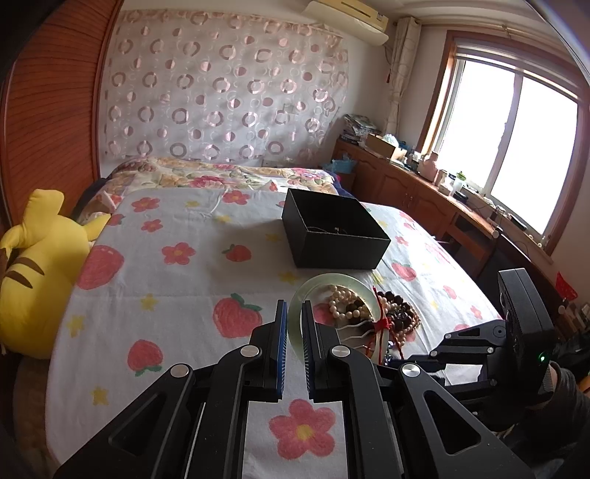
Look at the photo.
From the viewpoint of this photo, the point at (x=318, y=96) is 1805 mm away.
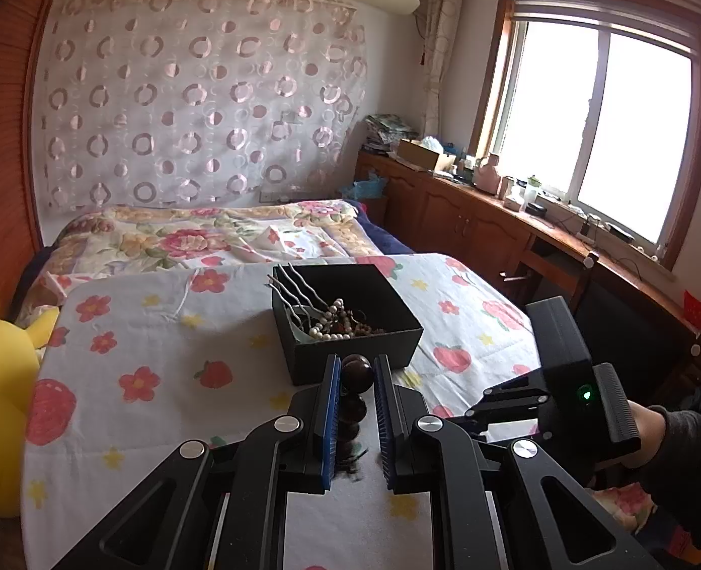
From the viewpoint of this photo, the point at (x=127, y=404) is 209 mm away.
